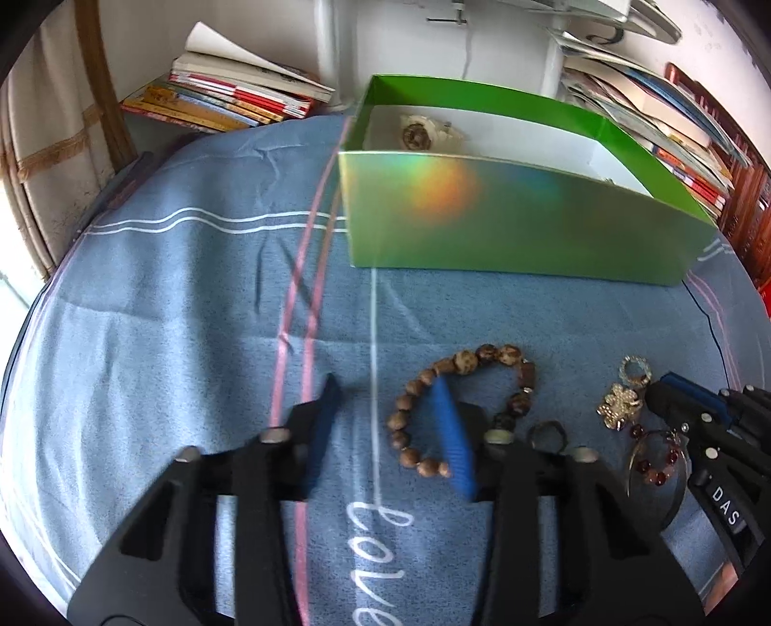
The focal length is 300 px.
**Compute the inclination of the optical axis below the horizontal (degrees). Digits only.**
56

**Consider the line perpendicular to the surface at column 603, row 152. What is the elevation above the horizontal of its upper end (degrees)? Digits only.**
2

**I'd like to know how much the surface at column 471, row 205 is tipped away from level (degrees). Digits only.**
90

